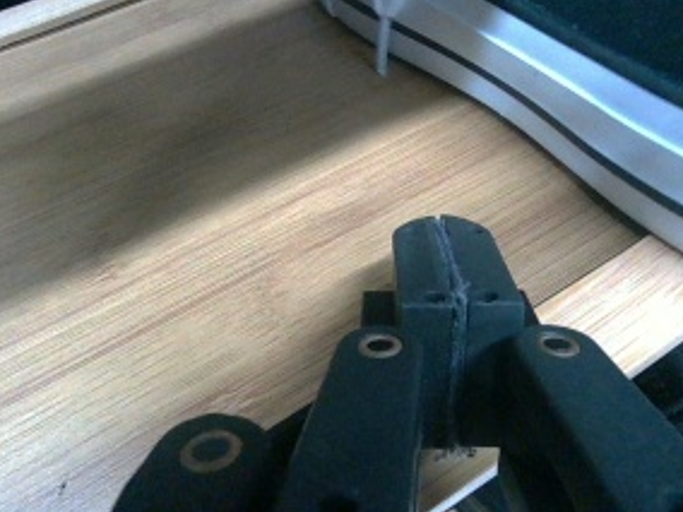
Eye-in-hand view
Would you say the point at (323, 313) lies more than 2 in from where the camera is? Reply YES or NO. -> YES
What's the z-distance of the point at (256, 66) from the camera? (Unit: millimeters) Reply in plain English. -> Along the camera's viewing axis, the point at (256, 66) is 171 mm out.
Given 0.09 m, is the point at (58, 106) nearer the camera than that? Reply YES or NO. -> NO
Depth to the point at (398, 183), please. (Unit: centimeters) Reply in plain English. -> The depth of the point at (398, 183) is 13 cm.
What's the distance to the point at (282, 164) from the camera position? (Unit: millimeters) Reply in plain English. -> In camera coordinates, the point at (282, 164) has a depth of 143 mm.
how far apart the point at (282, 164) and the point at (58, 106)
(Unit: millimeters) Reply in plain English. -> The actual distance between the point at (282, 164) and the point at (58, 106) is close to 85 mm.
